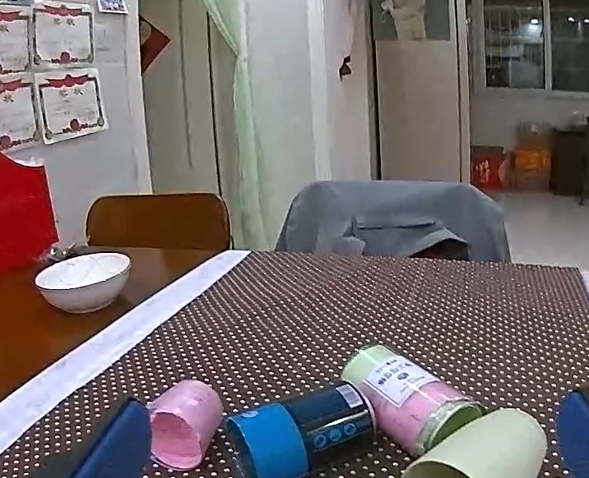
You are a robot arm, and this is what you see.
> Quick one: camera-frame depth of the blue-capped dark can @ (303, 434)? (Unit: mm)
It's 370 millimeters away.
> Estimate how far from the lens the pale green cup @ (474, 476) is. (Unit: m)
Looks like 0.275 meters.
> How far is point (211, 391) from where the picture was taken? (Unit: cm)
I'd estimate 45.0 centimeters.
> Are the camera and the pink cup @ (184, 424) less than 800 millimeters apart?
Yes.
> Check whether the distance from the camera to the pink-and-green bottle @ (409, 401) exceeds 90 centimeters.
No.
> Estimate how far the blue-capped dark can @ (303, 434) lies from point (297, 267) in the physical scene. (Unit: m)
That's roughly 0.521 meters.
